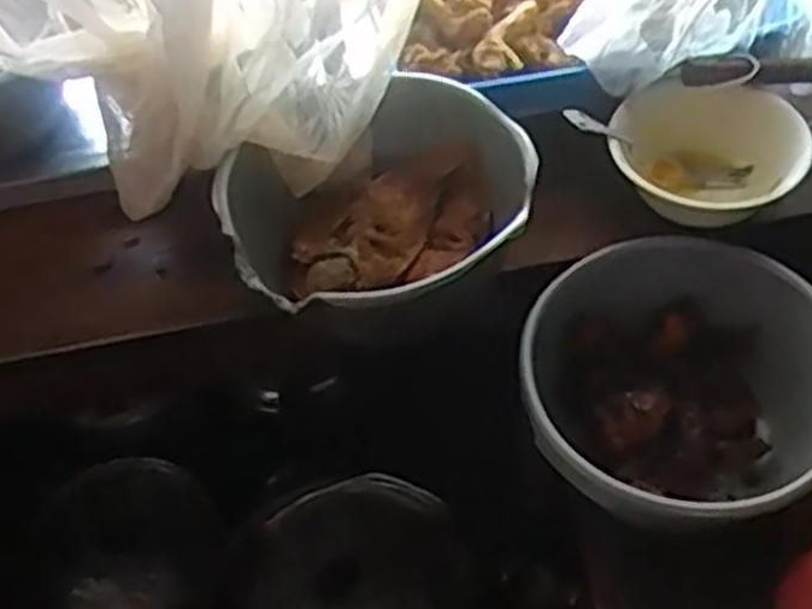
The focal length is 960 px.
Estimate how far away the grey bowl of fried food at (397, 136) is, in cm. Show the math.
Edge pixels: (235, 266), (526, 132)
Actual size ≈ 24.5 cm
Size in pixels = √((526 - 235)² + (266 - 132)²) = 320 px
Distance = focal length × actual size / size in pixels = 960 × 24.5 / 320 = 73.5 cm
